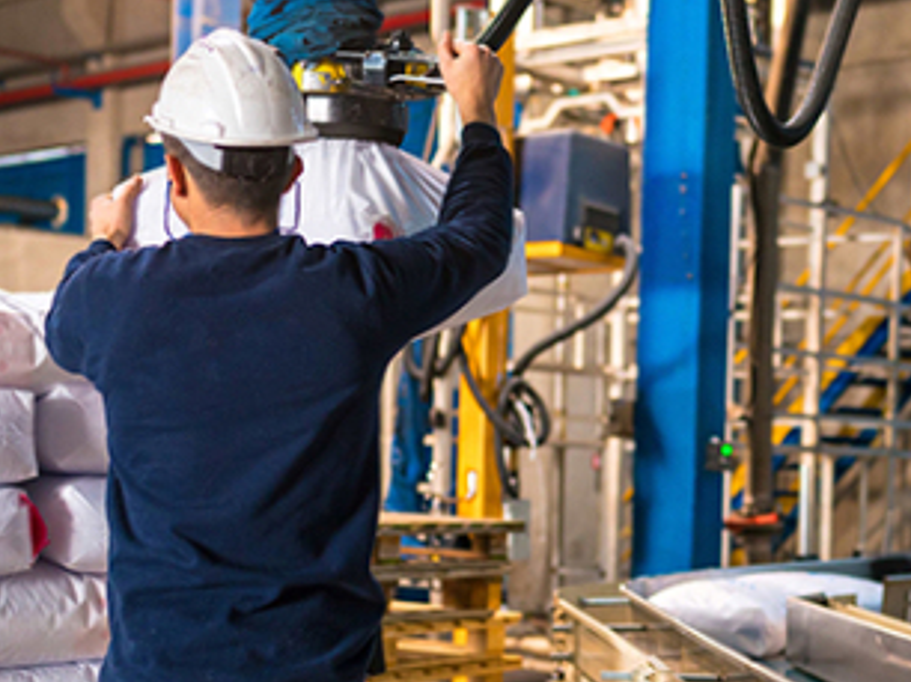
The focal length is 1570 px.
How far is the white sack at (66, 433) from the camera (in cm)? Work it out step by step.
Edges: (71, 382), (71, 475)
Physical size ≈ 18.6 cm
Size in the image = 475 - 382 = 93 px
Distance from the camera = focal length * physical size / size in the image = 1570 * 18.6 / 93 = 314.0 cm
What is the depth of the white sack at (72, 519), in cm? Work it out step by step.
Edges: (75, 476), (75, 572)
Physical size ≈ 19.2 cm
Size in the image = 572 - 476 = 96 px
Distance from the camera = focal length * physical size / size in the image = 1570 * 19.2 / 96 = 314.0 cm
